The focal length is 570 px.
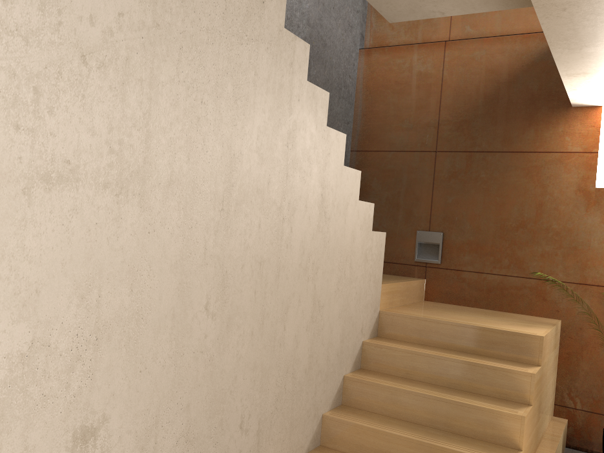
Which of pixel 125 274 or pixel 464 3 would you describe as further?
pixel 464 3

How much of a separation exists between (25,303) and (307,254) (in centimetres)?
162

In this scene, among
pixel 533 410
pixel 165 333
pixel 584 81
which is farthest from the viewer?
pixel 584 81

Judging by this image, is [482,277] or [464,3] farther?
[482,277]

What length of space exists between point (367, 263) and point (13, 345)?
246cm

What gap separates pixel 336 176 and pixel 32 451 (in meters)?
2.08

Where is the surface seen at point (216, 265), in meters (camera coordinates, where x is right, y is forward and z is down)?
(-0.35, 2.35, 0.16)

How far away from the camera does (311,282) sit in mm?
3071

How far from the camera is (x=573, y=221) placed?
4.30m

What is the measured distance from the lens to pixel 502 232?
4544mm

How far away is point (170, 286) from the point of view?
2.12 meters

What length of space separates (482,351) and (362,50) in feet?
9.60

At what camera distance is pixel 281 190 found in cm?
274

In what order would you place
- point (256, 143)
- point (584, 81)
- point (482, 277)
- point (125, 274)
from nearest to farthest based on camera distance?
point (125, 274) → point (256, 143) → point (584, 81) → point (482, 277)

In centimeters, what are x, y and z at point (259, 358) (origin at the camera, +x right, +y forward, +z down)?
(-20, 268, 62)

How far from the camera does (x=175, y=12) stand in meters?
2.04

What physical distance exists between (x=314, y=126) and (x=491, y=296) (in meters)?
2.40

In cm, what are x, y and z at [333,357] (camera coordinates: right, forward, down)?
(19, 338, 77)

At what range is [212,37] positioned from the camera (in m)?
2.22

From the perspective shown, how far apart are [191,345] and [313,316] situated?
3.31 ft

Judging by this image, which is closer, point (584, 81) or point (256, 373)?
point (256, 373)

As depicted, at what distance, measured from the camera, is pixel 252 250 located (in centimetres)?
257

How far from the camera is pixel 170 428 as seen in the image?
7.14ft
